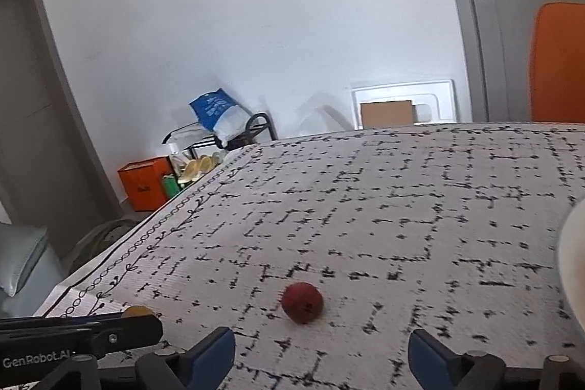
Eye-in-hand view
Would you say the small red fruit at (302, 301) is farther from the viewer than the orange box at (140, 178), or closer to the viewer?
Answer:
Closer
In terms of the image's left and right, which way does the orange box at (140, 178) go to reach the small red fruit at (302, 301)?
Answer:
Right
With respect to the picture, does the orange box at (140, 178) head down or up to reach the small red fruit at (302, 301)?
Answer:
Down
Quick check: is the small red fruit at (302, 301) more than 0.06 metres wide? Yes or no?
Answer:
No
